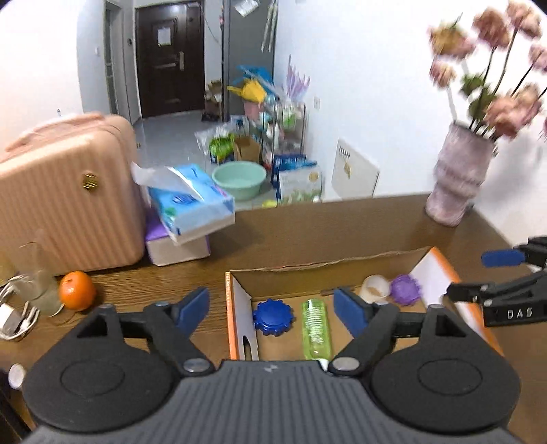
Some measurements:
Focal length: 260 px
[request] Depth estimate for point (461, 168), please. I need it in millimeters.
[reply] 433
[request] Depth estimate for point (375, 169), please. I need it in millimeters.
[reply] 1126
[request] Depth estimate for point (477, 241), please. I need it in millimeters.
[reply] 482
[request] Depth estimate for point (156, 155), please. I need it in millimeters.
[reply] 2613
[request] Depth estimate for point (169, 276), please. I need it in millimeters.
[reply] 379
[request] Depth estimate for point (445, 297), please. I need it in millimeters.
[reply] 314
